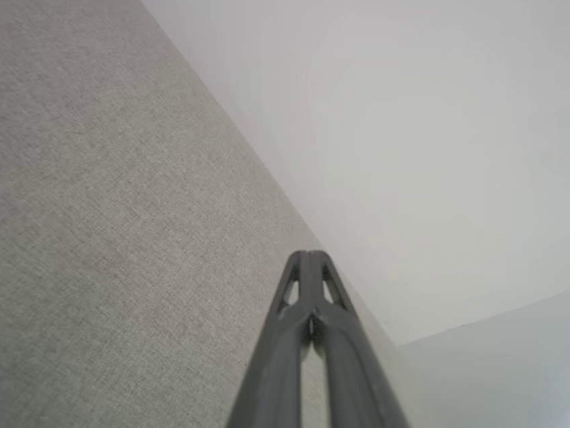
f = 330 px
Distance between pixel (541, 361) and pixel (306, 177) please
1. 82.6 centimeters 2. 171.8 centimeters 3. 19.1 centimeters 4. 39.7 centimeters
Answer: 1.
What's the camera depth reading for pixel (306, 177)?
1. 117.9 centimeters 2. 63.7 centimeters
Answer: 2.
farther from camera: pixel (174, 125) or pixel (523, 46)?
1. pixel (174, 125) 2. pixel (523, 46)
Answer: 2.
